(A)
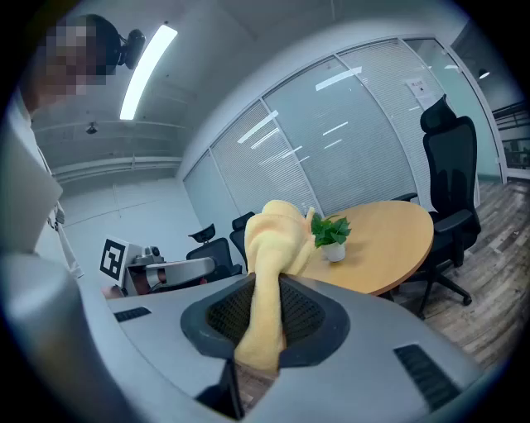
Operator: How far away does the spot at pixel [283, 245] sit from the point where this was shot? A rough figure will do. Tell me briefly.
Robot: That's 11 centimeters.
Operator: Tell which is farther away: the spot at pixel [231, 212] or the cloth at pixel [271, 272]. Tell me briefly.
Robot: My answer is the spot at pixel [231, 212].
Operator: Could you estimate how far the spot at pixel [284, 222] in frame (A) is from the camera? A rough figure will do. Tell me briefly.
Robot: The camera is 12 centimeters from the spot at pixel [284, 222] in frame (A).
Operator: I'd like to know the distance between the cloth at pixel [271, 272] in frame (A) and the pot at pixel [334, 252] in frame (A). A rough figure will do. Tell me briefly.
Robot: 46 centimeters or so.
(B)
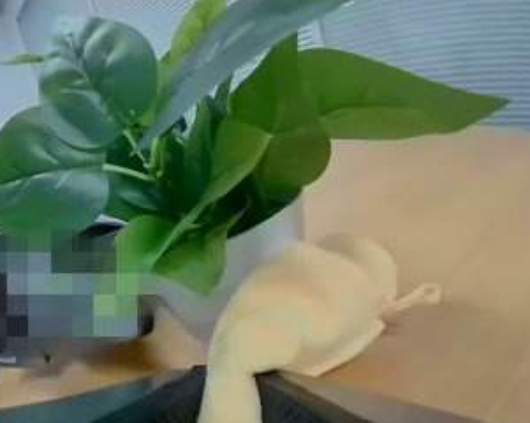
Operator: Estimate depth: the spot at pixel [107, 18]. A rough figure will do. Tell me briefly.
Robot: I'd say 114 centimeters.
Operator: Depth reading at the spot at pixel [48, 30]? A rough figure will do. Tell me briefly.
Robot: Around 136 centimeters.
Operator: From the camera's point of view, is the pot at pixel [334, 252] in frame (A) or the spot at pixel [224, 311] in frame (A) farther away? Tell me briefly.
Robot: The pot at pixel [334, 252] in frame (A).
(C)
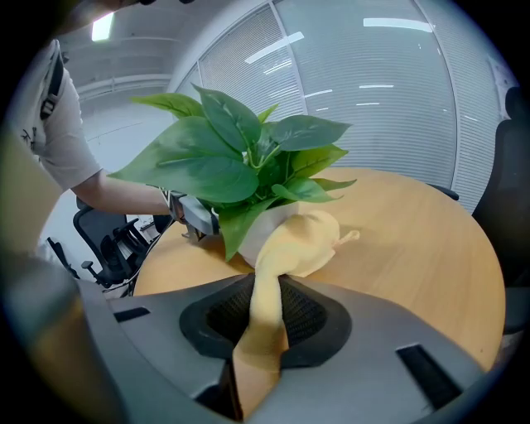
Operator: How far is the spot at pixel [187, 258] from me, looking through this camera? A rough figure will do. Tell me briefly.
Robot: Looks like 23 centimeters.
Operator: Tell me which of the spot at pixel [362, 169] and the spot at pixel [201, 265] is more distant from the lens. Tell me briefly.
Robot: I'd go with the spot at pixel [362, 169].
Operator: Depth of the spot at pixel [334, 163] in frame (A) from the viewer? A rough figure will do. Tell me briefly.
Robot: Depth: 118 centimeters.
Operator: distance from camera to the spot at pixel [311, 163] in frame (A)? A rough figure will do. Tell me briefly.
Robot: About 128 centimeters from the camera.
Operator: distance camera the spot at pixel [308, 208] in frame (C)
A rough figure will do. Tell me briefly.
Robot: It's 31 centimeters away.
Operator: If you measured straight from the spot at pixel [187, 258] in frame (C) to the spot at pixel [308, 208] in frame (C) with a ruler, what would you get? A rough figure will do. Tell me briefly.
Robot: 30 centimeters
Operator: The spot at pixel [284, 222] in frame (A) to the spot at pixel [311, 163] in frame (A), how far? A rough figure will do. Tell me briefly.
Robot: That's roughly 137 centimeters.
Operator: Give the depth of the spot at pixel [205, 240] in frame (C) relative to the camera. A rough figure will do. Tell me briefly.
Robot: Roughly 28 centimeters.
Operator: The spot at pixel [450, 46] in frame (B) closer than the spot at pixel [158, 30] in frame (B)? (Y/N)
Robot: Y
